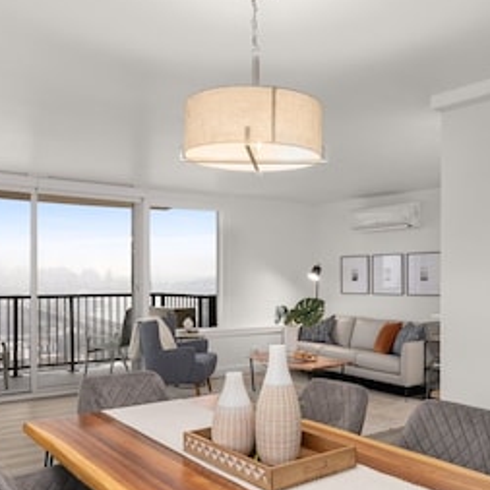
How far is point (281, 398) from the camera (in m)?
1.74
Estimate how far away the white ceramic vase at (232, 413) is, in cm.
184.7
